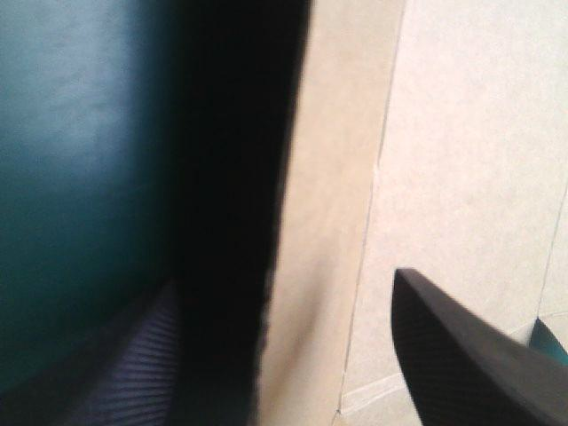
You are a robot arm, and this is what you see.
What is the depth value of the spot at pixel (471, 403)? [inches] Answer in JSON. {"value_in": 3.0}
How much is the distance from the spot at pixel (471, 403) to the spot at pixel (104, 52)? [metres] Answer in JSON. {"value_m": 0.115}
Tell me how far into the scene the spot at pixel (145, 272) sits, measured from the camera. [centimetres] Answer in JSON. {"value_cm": 13.4}
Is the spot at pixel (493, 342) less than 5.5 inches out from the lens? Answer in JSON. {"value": true}
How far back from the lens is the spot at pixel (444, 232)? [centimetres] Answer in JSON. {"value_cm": 22.2}
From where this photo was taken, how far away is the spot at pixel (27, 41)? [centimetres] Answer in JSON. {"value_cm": 10.7}
